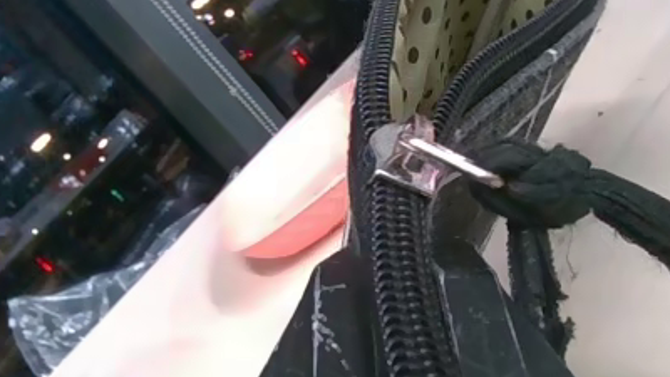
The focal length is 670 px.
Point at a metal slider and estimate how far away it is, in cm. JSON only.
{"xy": [409, 158], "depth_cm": 7.9}
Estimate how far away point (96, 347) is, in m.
0.50
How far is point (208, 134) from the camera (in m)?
0.83
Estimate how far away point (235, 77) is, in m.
0.80
